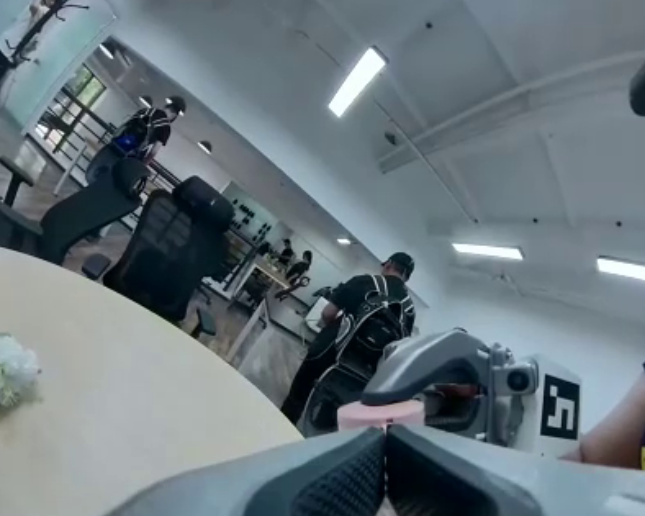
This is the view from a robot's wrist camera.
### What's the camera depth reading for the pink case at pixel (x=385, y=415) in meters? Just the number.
0.11

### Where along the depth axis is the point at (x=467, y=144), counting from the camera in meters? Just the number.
2.53

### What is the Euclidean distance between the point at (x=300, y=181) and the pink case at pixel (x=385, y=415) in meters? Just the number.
4.16

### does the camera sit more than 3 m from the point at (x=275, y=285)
Yes.

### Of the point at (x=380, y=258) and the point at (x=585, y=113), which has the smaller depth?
point at (x=585, y=113)

